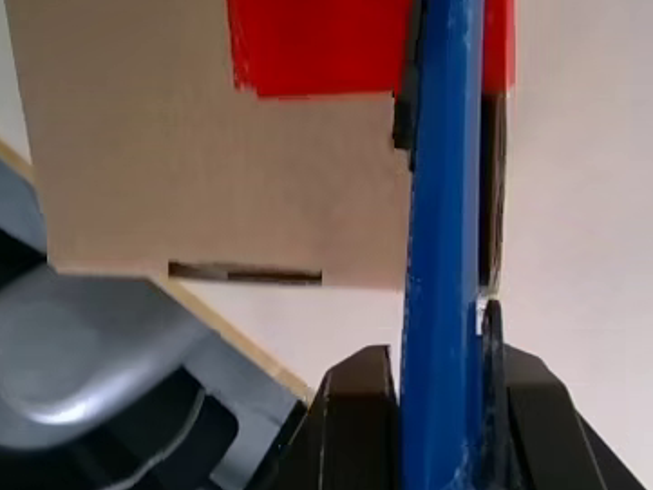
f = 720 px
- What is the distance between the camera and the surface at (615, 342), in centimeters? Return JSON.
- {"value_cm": 22.2}
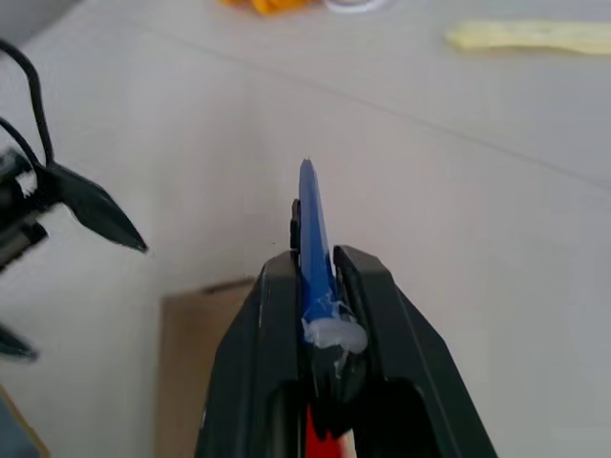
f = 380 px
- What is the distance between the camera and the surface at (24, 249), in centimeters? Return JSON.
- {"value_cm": 19.0}
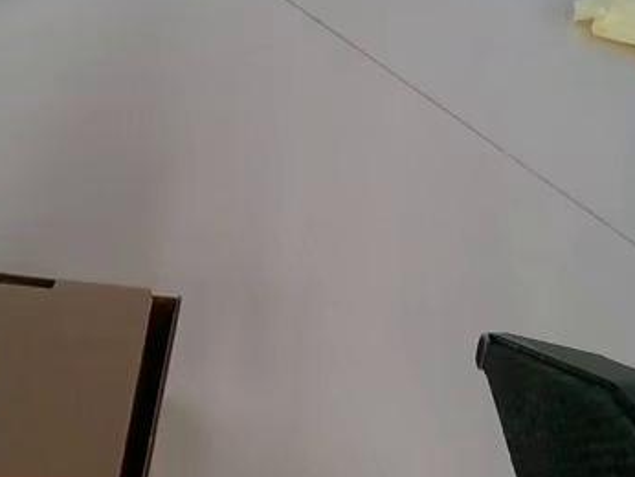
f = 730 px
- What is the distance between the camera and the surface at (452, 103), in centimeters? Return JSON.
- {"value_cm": 38.2}
